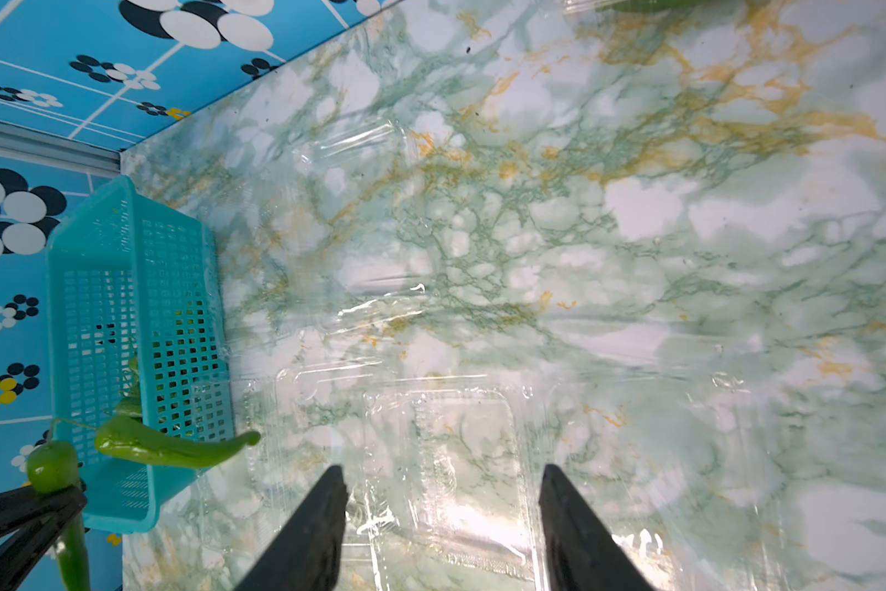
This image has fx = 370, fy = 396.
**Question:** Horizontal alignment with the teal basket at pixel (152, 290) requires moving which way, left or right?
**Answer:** Looks like left.

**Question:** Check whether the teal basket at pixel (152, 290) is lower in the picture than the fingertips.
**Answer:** No.

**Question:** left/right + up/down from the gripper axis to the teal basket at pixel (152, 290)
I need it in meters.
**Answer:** It's 0.310 m left and 0.108 m down in the gripper's frame.

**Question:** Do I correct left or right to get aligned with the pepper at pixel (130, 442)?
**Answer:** I'd say left.

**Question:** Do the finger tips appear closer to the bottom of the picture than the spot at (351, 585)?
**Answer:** No.

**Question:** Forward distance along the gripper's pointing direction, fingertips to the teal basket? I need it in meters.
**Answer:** Roughly 0.295 m ahead of the tips.

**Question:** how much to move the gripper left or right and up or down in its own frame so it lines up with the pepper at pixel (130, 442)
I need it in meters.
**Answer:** The alignment correction needed for the pepper at pixel (130, 442) in gripper coordinates is 0.197 m left and 0.111 m down.

